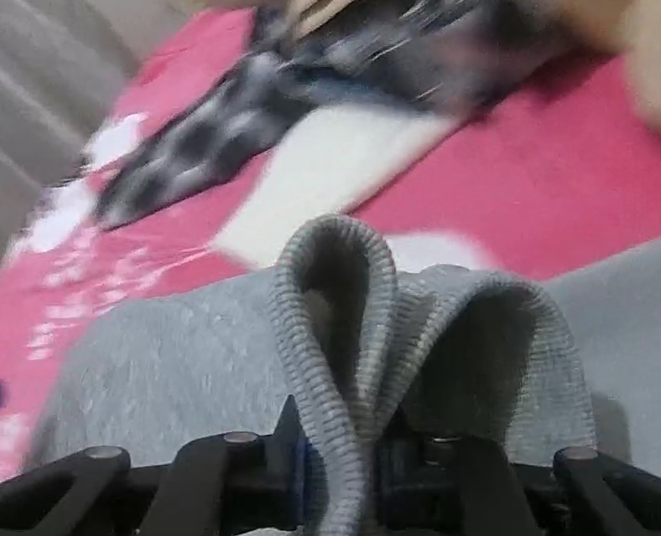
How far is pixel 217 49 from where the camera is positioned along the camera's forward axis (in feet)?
1.89

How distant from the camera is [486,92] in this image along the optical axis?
0.932ft

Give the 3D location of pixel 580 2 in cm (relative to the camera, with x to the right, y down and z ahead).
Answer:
(10.6, -11.4, 23.5)

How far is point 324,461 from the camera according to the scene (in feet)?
0.31

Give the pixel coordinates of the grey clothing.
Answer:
(351,347)

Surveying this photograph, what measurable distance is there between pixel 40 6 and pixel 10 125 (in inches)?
12.20

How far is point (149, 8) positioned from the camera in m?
1.55

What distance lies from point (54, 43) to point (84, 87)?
5.38 inches

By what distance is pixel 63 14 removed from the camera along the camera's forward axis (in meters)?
1.34

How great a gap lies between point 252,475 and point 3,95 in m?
1.40

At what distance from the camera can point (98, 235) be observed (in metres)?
0.48

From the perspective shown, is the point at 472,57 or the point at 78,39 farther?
the point at 78,39

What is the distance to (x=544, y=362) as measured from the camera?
0.12 m

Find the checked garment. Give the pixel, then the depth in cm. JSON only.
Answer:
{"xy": [326, 79], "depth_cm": 36.2}

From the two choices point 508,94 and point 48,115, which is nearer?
point 508,94

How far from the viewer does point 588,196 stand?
0.24m

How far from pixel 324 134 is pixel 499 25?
138mm

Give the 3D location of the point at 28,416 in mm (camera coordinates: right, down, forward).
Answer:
(-210, 102, 391)

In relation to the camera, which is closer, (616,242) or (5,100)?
(616,242)

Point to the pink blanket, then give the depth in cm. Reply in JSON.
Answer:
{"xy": [561, 172], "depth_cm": 25.8}
